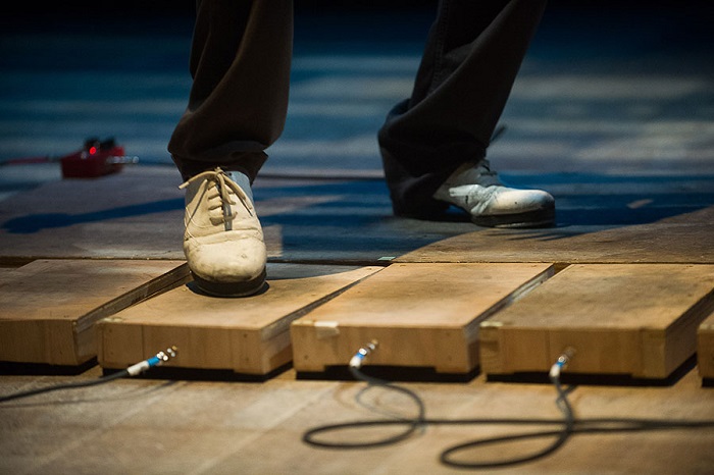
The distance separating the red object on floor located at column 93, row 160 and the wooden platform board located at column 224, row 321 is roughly 4.7 feet.
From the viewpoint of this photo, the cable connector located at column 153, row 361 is 7.0 feet away.
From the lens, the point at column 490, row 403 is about 6.5 feet away.
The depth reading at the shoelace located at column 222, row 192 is 7.6 feet.
